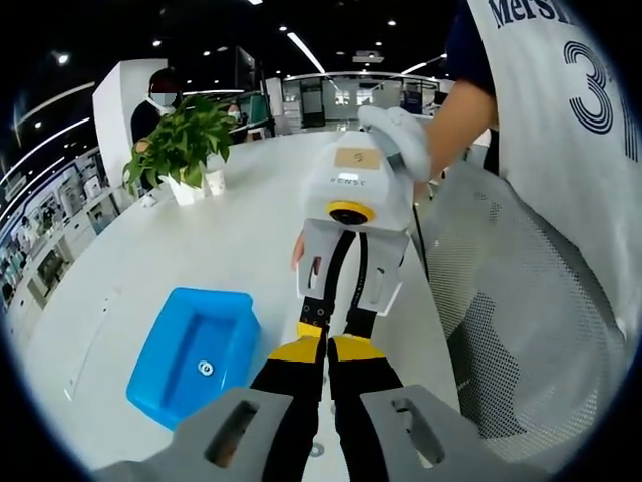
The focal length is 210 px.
[INFO] Euclidean the container at (190, 351)–the spot at (365, 63): 626.6 centimetres
[INFO] the container at (190, 351) distance to camera: 20.1 centimetres
[INFO] distance camera to the spot at (365, 63): 400.2 centimetres
[INFO] sensor-to-potted plant at (180, 142) distance: 40.8 centimetres
[INFO] the spot at (262, 318) depth from viewpoint: 24.8 centimetres
[INFO] depth reading for the spot at (385, 222): 12.6 centimetres
